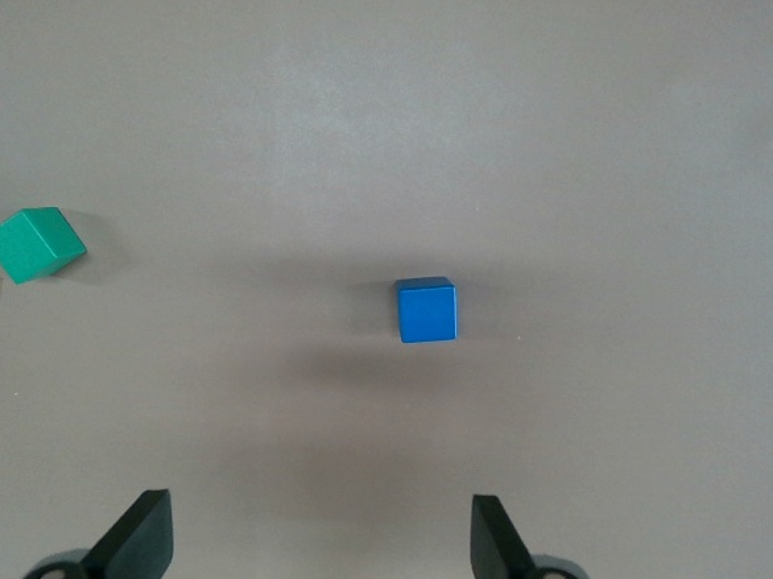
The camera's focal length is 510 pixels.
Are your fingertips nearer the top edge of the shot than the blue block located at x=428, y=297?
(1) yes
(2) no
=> 2
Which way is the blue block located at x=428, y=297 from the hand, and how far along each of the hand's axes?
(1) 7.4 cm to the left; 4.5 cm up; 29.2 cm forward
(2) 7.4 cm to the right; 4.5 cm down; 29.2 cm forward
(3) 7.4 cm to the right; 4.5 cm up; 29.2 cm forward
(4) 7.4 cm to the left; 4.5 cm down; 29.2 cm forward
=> 3
